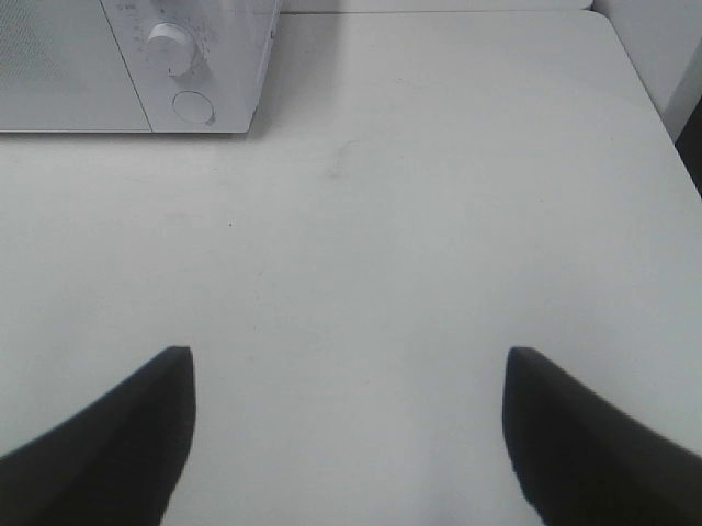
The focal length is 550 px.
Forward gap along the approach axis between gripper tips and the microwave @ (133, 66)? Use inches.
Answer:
15.4
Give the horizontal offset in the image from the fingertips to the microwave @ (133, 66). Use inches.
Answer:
left 6.9
